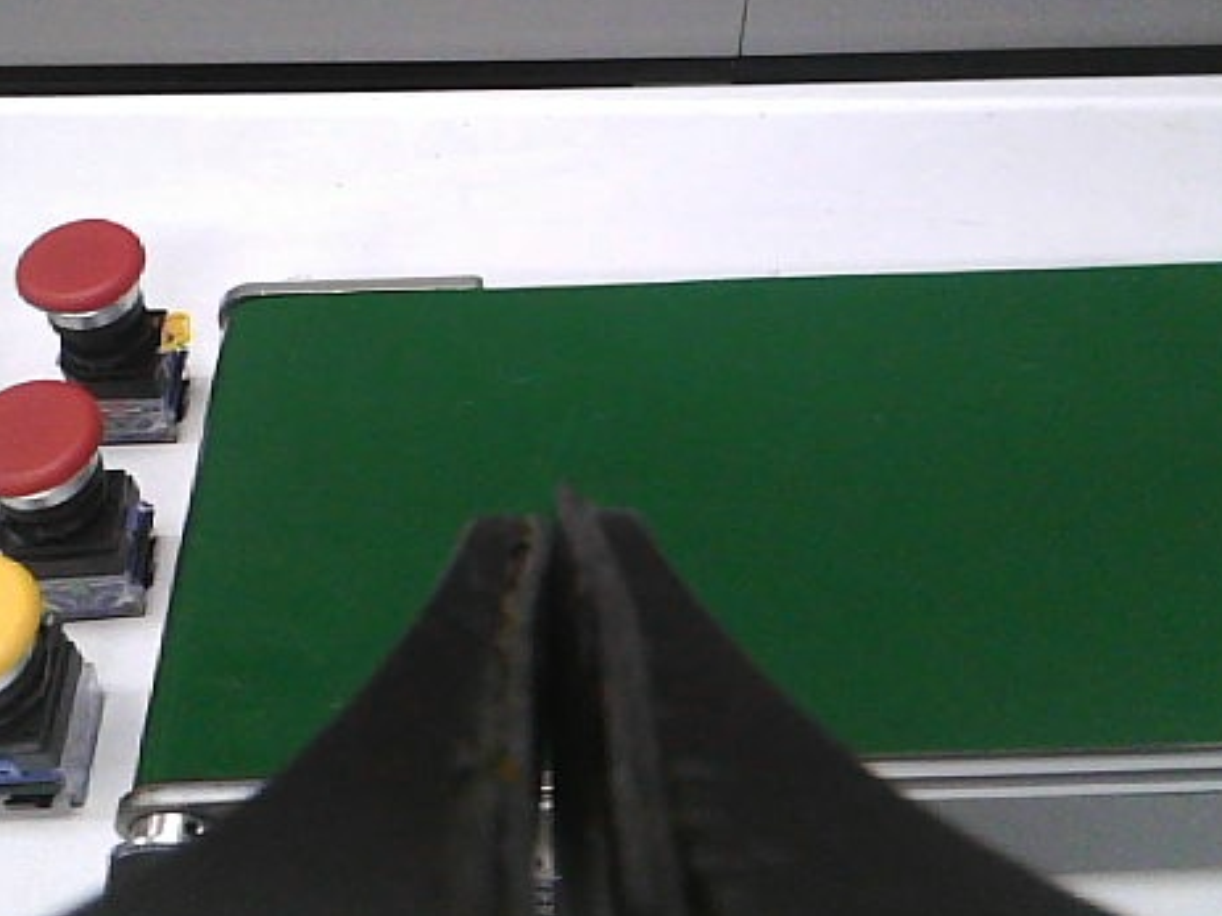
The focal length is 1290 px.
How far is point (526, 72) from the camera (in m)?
0.573
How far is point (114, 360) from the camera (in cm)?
41.0
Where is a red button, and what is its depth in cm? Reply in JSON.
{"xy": [80, 265], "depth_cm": 39.2}
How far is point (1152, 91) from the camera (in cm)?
55.8
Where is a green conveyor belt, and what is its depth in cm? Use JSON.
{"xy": [1001, 510], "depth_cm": 33.2}
